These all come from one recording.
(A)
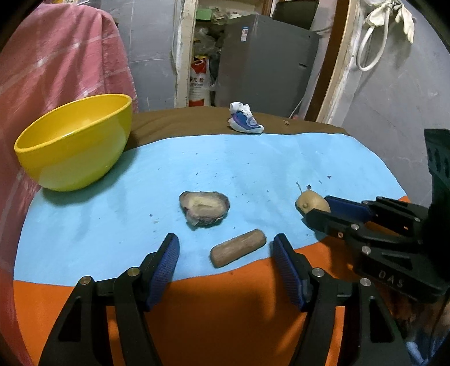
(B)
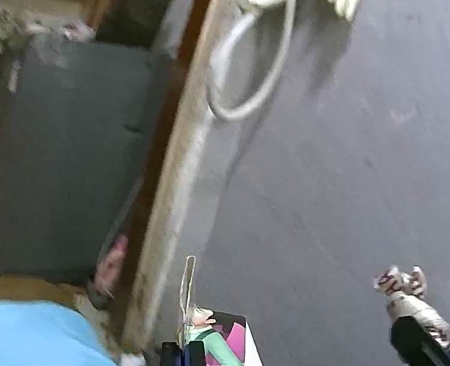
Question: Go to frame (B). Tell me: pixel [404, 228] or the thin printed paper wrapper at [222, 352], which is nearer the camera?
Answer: the thin printed paper wrapper at [222, 352]

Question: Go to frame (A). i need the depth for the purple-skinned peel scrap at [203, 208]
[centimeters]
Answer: 12.5cm

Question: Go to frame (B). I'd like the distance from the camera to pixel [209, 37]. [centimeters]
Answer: 82.1cm

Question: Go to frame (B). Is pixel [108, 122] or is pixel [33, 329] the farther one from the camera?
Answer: pixel [108, 122]

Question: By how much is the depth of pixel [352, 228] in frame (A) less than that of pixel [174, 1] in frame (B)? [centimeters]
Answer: 103.8cm

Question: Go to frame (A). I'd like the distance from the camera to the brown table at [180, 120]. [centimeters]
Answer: 22.2cm

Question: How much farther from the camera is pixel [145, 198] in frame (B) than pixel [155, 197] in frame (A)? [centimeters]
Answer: 79.2cm

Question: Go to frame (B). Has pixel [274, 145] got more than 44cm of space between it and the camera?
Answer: yes

